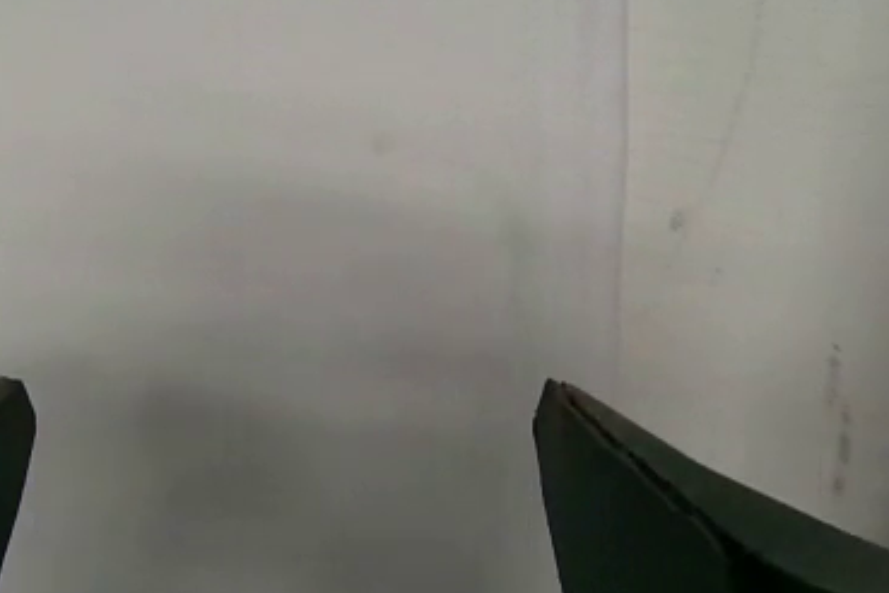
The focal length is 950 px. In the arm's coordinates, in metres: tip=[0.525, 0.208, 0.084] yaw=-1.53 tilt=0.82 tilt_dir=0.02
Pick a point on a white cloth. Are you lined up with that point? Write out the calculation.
White cloth: pixel (145, 61)
Going straight down, the gripper lands at: (288, 353)
Gap right in the image: about -0.031 m
Gap up in the image: about 0.064 m
Image right, in the arm's axes = (cos(yaw), sin(yaw)) = (cos(-1.53), sin(-1.53)) = (0.041, -0.999)
Image up, in the arm's axes = (-sin(yaw), cos(yaw)) = (0.999, 0.041)
Move = gap right * image right + gap up * image up = -0.031 * (0.041, -0.999) + 0.064 * (0.999, 0.041) = (0.063, 0.034) m
New position = tip + move = (0.525, 0.208) + (0.063, 0.034) = (0.588, 0.242) m
Distance to move = sqrt(0.063^2 + 0.034^2) = 0.072 m
Lined up (within 0.02 m)? 0.072 >= 0.02, so no
